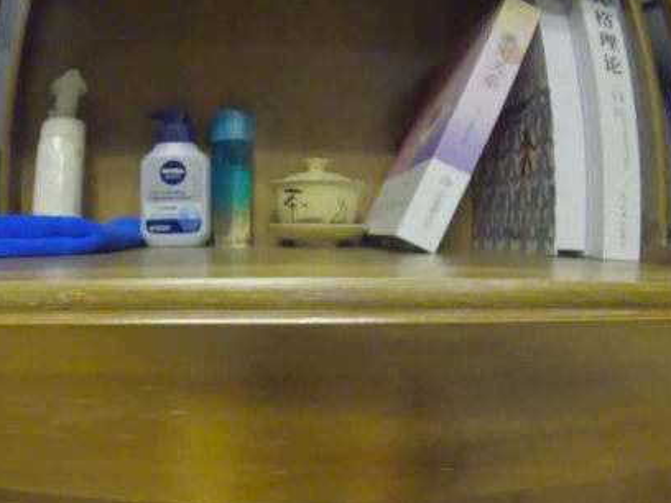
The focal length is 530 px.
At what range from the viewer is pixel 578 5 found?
14.21 inches

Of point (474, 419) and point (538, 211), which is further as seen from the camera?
point (538, 211)

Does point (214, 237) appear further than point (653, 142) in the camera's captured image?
Yes

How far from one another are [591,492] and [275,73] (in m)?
0.498

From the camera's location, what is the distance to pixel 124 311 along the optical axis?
0.141 m

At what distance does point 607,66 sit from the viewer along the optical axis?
357 mm

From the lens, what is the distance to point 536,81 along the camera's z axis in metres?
0.387

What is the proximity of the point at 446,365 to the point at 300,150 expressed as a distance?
40.6 centimetres

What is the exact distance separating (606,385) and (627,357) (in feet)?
0.044

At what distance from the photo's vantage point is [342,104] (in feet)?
1.720

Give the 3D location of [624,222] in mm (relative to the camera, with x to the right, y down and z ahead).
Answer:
(218, -32, 358)

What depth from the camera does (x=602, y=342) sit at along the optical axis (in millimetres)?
155

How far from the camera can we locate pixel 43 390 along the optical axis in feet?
0.434

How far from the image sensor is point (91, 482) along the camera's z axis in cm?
13.5

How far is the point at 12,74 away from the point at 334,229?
0.389 m

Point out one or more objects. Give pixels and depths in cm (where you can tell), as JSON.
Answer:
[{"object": "wooden drawer", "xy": [283, 431], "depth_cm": 14.3}, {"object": "counter", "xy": [283, 283]}, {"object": "blue-capped bottle", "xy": [175, 183], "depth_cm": 44.6}, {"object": "small lidded cup", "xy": [318, 198], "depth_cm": 42.3}, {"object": "blue cloth", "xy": [28, 235], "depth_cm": 34.0}, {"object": "white pump bottle", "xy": [61, 152], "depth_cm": 44.3}]

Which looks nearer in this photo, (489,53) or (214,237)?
(489,53)

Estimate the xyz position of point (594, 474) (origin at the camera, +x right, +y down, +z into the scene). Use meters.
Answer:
(0.095, 0.086, 0.156)
